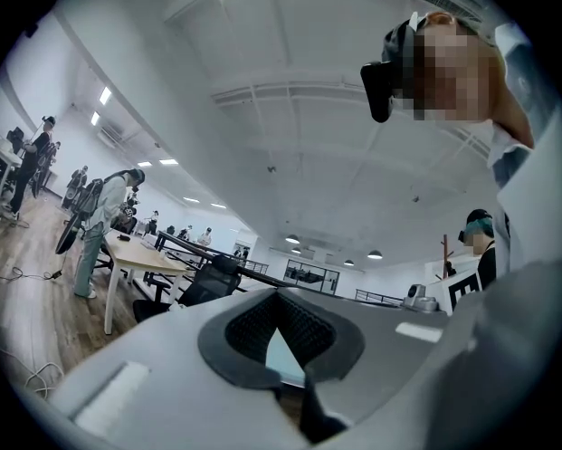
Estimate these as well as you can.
Give me the range from the camera to point (252,204). Roughly is fine.
4.4 meters
Can you tell me whether point (277,105) or point (296,137) is closer to the camera?
point (277,105)
Report the depth value at point (376,165). Roughly is fine.
2.5 meters
